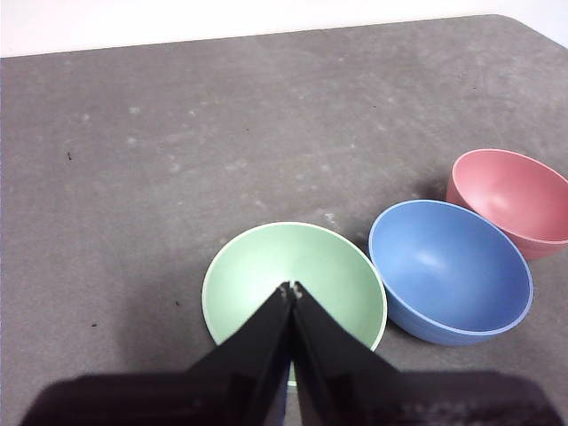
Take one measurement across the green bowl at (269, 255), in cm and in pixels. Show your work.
Actual size ≈ 14.7 cm
Opposite edges: (204, 281), (383, 287)
Size in pixels = sqrt((383 - 204)^2 + (287 - 281)^2) = 179 px
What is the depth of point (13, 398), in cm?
31.7
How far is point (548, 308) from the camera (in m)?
0.43
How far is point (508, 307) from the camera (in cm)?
35.2
